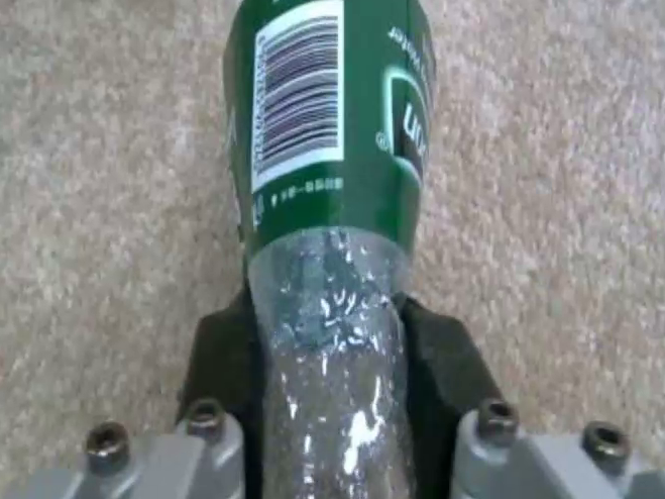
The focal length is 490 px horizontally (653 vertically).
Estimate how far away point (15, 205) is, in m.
0.169
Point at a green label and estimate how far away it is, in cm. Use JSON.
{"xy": [329, 66], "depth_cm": 10.9}
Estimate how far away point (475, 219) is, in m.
0.172
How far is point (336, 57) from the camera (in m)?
0.109
